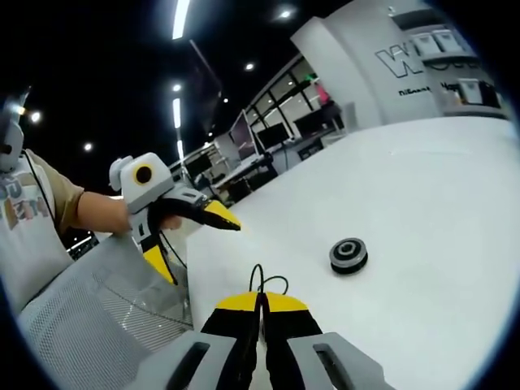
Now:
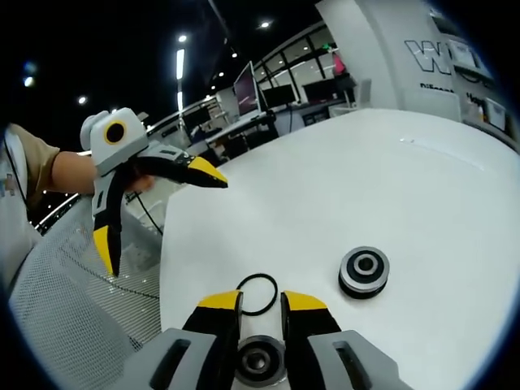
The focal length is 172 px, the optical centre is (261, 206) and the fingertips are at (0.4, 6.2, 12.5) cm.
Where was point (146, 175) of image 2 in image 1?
[173, 214]
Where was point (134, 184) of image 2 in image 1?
[163, 221]
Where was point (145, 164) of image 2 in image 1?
[170, 205]
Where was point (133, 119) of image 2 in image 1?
[159, 163]
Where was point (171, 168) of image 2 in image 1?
[190, 211]
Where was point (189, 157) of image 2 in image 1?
[207, 200]
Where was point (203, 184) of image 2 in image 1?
[219, 226]
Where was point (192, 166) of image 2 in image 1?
[207, 210]
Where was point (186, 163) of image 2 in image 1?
[203, 206]
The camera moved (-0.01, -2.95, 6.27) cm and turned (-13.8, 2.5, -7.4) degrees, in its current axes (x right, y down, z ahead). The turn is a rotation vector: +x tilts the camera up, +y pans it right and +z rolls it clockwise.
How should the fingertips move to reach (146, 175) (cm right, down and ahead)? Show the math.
In image 1: (173, 214)
Lens distortion: too large to triangulate
Depth by eye ≈ 19.7 cm
Right of the camera ≈ -16.0 cm
Down from the camera ≈ -4.3 cm
Offset = (right, down, depth) - fingertips = (-16.0, -4.3, 19.7) - (0.4, 6.2, 12.5) = (-16.4, -10.5, 7.2) cm
Would closing now pinch that exact spot? no
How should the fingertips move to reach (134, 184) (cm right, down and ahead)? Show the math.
In image 1: (163, 221)
Lens distortion: too large to triangulate
Depth by eye ≈ 19.2 cm
Right of the camera ≈ -17.9 cm
Down from the camera ≈ -3.1 cm
Offset = (right, down, depth) - fingertips = (-17.9, -3.1, 19.2) - (0.4, 6.2, 12.5) = (-18.3, -9.3, 6.7) cm
Would closing now pinch that exact spot? no
